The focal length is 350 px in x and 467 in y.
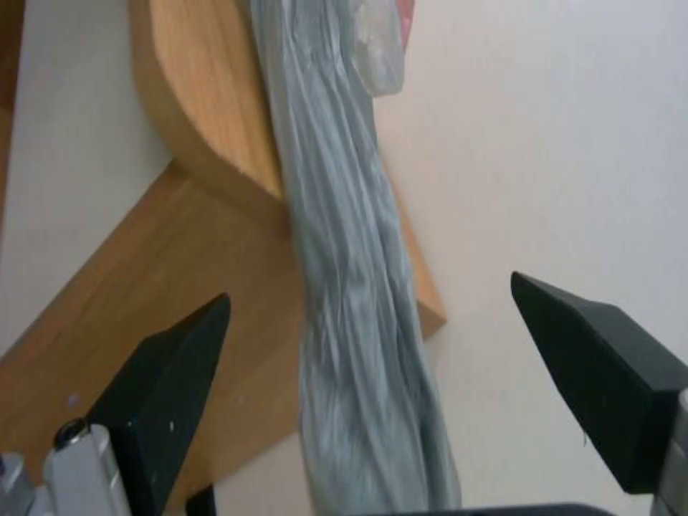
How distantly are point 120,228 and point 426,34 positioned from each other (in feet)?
1.44

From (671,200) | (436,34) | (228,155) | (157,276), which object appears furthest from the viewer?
(436,34)

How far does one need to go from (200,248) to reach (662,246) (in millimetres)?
374

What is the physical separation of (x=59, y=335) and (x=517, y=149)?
0.40 meters

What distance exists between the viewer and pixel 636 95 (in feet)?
1.08

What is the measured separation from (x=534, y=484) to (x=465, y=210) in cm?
21.7

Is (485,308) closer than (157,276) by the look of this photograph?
No

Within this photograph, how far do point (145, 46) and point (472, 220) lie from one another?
0.35m

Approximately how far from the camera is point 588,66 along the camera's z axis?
357 millimetres

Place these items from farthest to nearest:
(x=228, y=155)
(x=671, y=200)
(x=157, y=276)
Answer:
1. (x=671, y=200)
2. (x=157, y=276)
3. (x=228, y=155)

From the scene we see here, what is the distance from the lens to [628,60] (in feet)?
1.11

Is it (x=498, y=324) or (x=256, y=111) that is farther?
(x=498, y=324)

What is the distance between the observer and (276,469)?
476 millimetres

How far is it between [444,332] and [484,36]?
0.27 metres

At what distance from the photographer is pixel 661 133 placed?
31.6cm

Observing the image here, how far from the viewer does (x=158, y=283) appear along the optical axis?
0.15 meters

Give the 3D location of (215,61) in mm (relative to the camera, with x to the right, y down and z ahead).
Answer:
(-53, -60, 141)

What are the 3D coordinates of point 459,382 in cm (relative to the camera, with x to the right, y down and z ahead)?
(12.1, 9.9, 37.1)

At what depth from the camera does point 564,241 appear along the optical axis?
0.34m

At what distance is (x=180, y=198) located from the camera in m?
0.13

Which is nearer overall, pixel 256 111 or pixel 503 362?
pixel 256 111

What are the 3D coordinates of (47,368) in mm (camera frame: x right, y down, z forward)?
(-146, 40, 169)

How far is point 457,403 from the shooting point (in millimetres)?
368
